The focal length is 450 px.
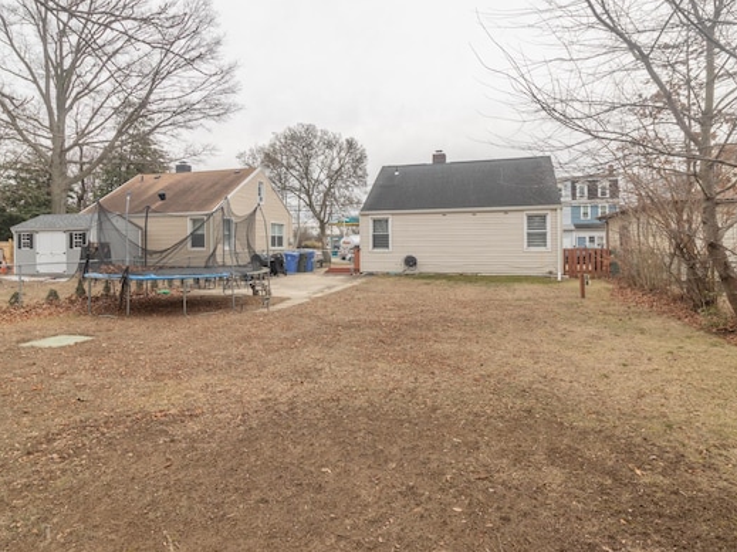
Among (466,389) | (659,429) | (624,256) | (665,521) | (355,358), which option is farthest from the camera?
(624,256)

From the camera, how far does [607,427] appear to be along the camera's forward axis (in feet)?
11.3

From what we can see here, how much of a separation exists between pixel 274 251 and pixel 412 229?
7899 mm

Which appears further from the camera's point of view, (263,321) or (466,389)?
(263,321)

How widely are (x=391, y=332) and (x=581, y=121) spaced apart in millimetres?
4102

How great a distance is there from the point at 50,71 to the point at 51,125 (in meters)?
2.27

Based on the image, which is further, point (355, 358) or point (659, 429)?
point (355, 358)

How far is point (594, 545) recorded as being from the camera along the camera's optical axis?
209cm

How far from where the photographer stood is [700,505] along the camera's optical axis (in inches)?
95.7

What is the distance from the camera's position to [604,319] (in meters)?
8.28

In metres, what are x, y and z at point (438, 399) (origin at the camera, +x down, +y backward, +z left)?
(1.09, -4.01, -0.61)

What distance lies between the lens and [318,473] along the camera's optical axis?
8.95 feet

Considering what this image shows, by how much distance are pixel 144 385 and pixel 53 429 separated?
1.13 metres

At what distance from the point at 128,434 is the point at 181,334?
13.3 ft

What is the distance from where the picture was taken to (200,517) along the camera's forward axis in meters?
2.24

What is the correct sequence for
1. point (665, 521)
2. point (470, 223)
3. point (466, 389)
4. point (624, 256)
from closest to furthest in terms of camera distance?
point (665, 521)
point (466, 389)
point (624, 256)
point (470, 223)

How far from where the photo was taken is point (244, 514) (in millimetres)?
2285

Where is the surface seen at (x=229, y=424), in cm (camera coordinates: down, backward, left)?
(115, -343, 108)

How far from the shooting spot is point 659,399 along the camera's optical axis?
13.5 feet

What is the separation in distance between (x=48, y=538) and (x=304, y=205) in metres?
33.1

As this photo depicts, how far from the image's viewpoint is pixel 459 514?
2.32m

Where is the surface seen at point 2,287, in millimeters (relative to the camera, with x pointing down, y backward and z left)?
(375, -14372, 12123)

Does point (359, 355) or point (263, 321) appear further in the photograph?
point (263, 321)
